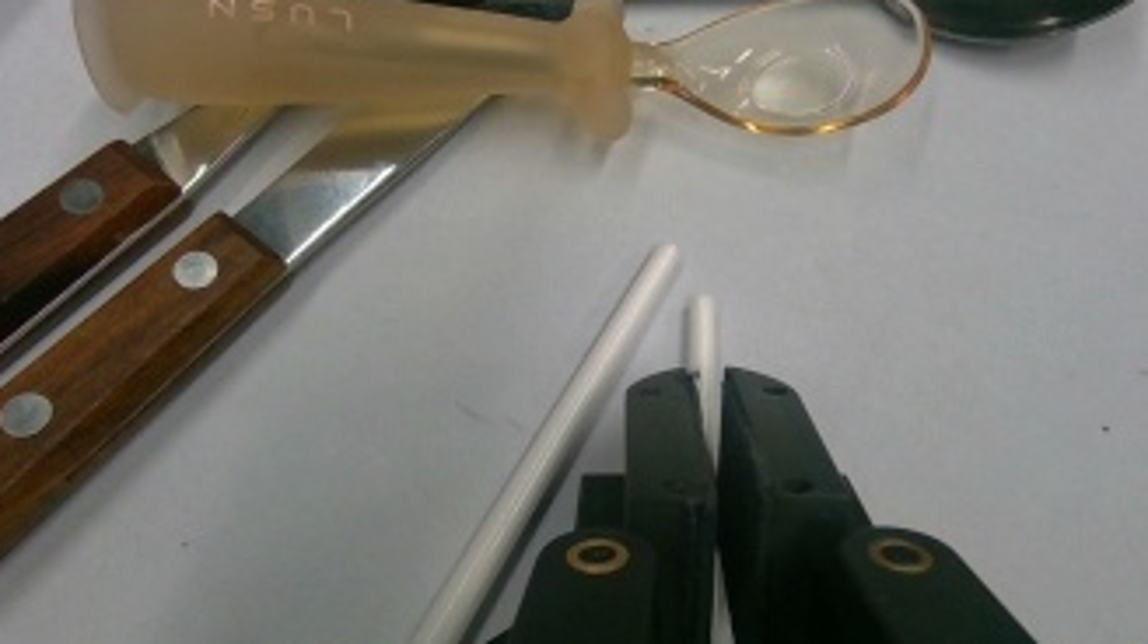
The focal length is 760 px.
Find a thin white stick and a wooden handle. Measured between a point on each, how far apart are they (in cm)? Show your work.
Thin white stick: at (449, 617), depth: about 10.2 cm
Wooden handle: at (1, 467), depth: about 9.5 cm
Gap across the image: about 5.9 cm
Depth gap = 10.2 - 9.5 = 0.7 cm
Straight-line distance = sqrt(gap across the image^2 + depth gap^2) = sqrt(5.9^2 + 0.7^2) = 5.9 cm
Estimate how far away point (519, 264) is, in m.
0.123
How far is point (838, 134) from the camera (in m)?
0.137
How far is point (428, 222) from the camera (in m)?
0.124
